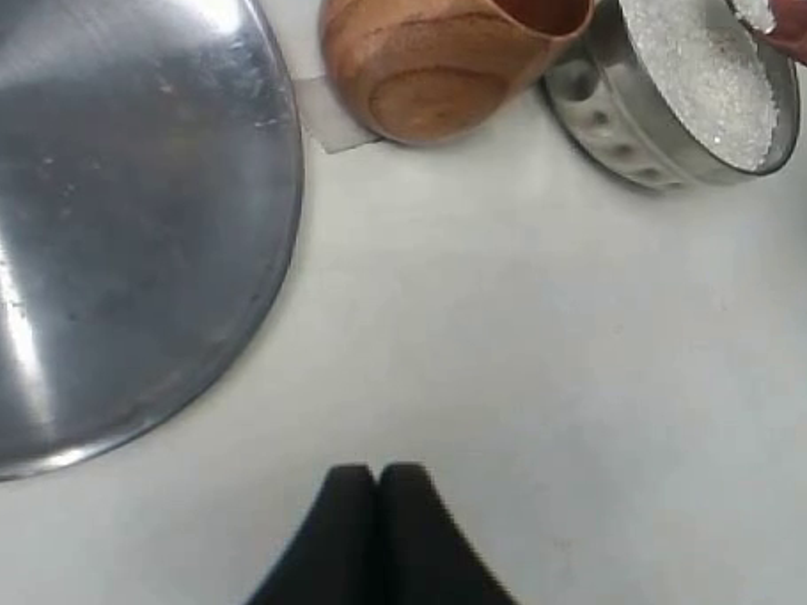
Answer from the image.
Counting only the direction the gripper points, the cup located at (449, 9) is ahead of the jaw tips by 175 millimetres.
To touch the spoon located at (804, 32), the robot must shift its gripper 189 millimetres right, 46 millimetres up and 299 millimetres forward.
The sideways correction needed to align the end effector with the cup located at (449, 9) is 24 millimetres right.
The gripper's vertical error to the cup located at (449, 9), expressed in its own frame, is 61 millimetres up.
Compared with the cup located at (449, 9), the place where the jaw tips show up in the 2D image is lower.
